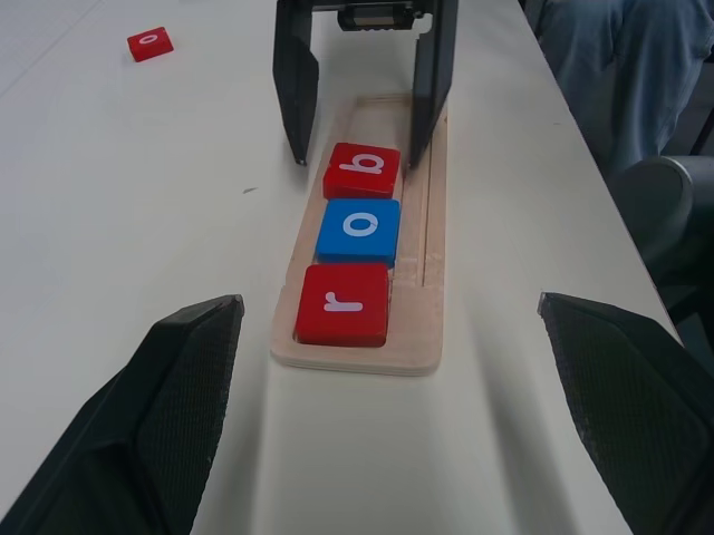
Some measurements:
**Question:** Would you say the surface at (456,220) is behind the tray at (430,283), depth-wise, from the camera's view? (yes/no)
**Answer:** Yes

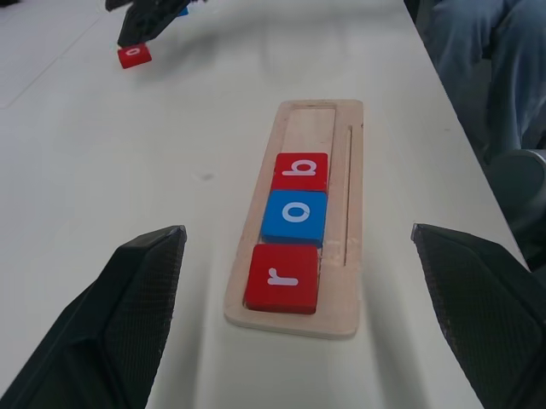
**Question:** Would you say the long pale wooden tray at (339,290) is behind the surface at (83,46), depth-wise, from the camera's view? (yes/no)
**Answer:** No

